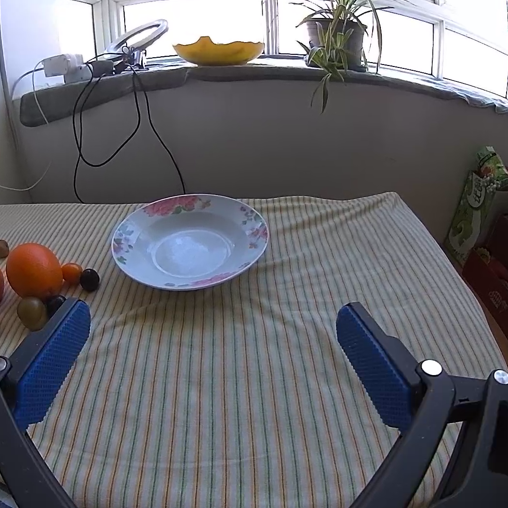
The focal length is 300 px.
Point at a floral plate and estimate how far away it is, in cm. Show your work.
Location: (199, 240)
Endpoints: (111, 252), (268, 232)
Apparent span = √((268 - 111)² + (252 - 232)²) = 158 px
Physical span ≈ 17.3 cm
Distance from the camera = focal length × physical span / apparent span = 300 × 17.3 / 158 = 32.8 cm
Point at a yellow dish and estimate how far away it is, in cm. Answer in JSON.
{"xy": [204, 52], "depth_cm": 51.1}
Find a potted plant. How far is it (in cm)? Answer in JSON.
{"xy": [336, 30], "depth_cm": 43.3}
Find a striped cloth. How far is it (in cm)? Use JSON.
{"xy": [215, 413], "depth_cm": 18.5}
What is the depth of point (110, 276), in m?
0.327
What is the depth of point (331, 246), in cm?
34.5
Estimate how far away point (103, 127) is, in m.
0.592
